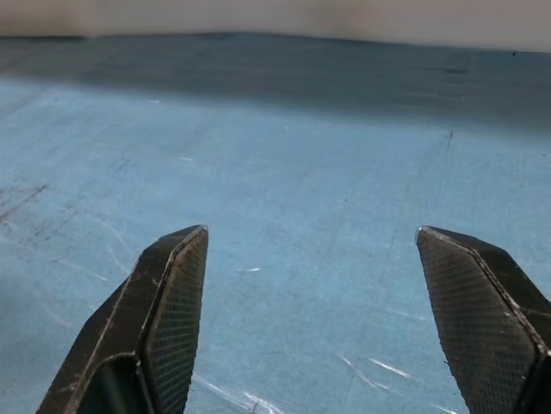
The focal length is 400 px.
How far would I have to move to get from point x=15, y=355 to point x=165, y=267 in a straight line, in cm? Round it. roughly 18 cm
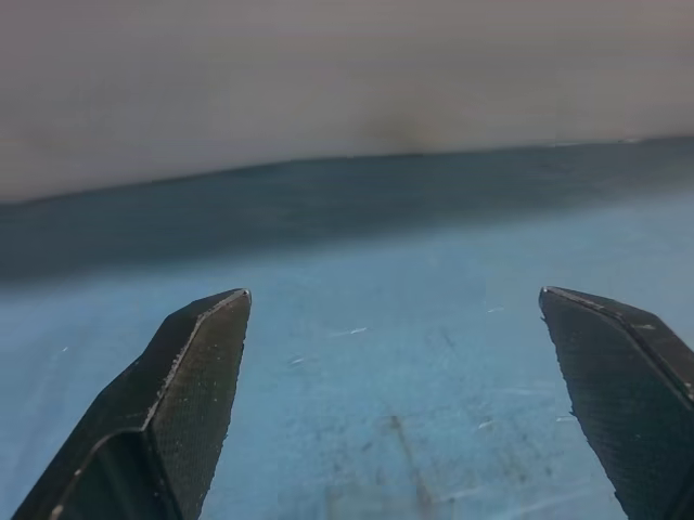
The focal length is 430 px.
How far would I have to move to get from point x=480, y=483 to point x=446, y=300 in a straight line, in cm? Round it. roughly 13 cm
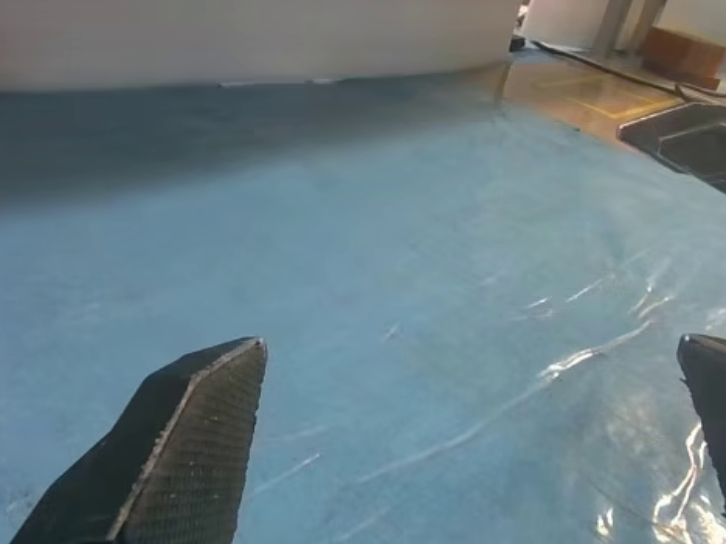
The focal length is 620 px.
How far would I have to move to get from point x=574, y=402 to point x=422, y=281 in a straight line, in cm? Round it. roughly 11 cm
